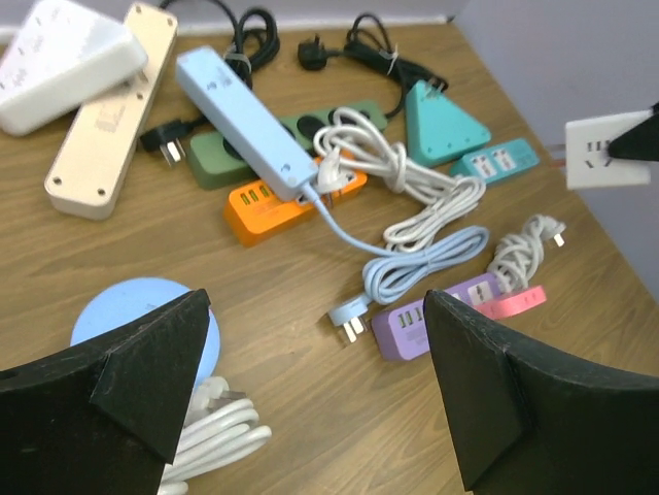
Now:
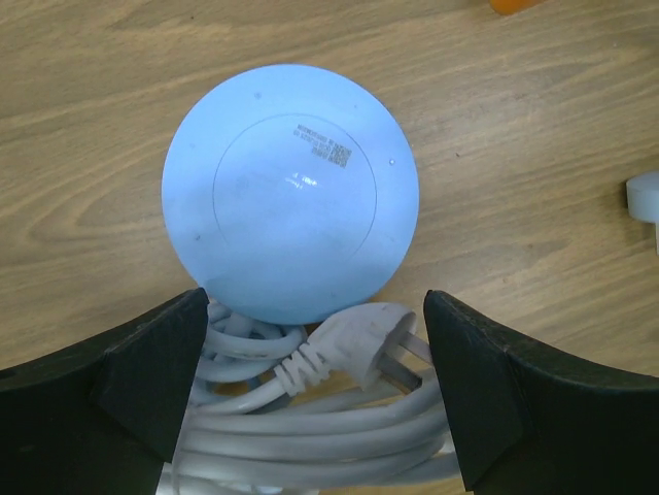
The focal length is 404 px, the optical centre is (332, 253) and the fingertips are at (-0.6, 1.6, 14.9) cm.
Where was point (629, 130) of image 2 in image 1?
[323, 288]
